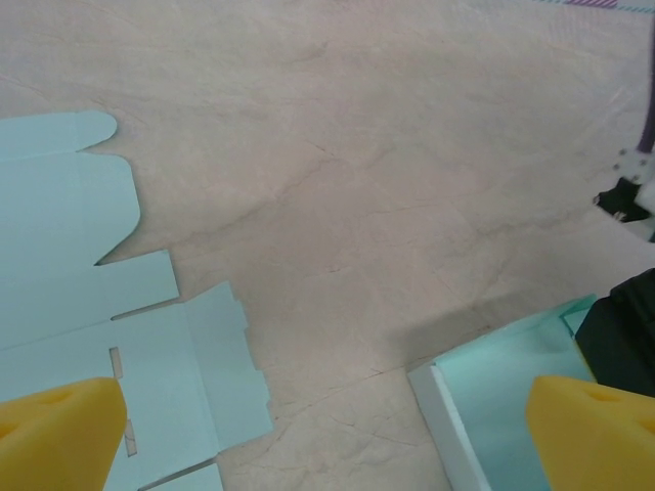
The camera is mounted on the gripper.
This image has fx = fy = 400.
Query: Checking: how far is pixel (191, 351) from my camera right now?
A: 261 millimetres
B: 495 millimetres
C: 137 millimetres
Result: A: 261 millimetres
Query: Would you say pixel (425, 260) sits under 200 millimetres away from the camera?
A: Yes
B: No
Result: B: No
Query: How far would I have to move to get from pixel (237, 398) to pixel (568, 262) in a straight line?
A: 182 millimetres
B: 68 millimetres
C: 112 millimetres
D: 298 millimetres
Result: D: 298 millimetres
